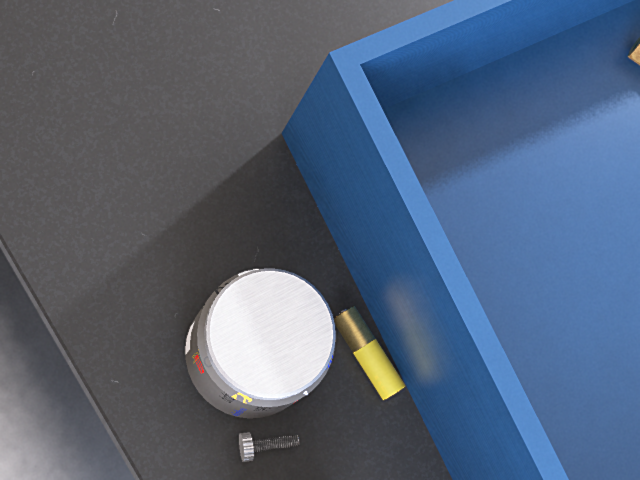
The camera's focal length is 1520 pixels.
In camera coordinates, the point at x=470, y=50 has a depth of 102.8cm.
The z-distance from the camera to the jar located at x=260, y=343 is 93.6cm.
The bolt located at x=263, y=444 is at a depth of 100.6cm.
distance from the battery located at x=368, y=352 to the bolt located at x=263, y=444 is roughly 9.4cm
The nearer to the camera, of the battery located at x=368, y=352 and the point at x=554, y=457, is the point at x=554, y=457.
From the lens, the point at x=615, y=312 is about 108.5cm away.
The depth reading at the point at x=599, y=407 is 106.7cm.
